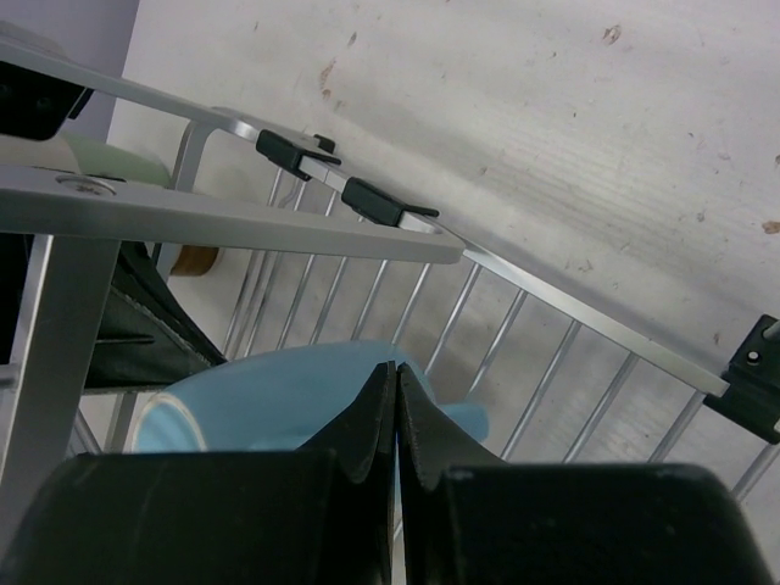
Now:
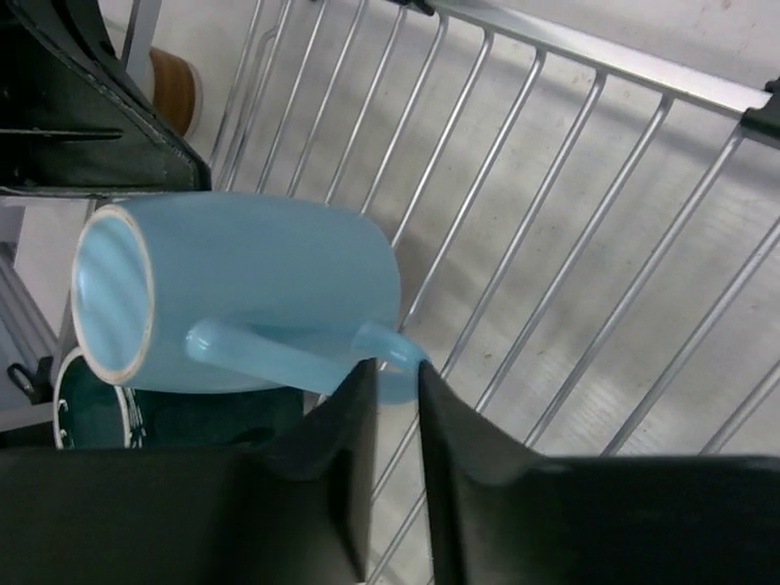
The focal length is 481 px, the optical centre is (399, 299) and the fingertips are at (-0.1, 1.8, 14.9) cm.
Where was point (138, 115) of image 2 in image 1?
[167, 325]
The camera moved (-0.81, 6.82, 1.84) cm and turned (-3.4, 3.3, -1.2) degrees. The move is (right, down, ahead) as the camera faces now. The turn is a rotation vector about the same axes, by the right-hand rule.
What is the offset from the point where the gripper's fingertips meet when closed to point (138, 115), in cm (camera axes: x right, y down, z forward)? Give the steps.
In image 1: (167, 325)
Lens distortion: small
Without the rotation = (167, 325) rotated by (3.4, -3.3, 1.2) degrees = (132, 291)
Parallax in y = 291 - 115 = 176 px
Pixels from centre = 291 - 299 = -8 px
Depth = (focal length × move down - pixels from centre × move ahead) / parallax = (481 × 6.82 - (-8) × 1.84) / 176 = (3280.42 - (-14.72)) / 176 = 3295.14 / 176 = 18.7 cm
Right of the camera ≈ -10.3 cm
Down from the camera ≈ -7.3 cm
Offset = (right, down, depth) - fingertips = (-10.3, -7.3, 18.7) - (-0.1, 1.8, 14.9) = (-10.2, -9.1, 3.8) cm
Would closing now pinch that exact spot? no
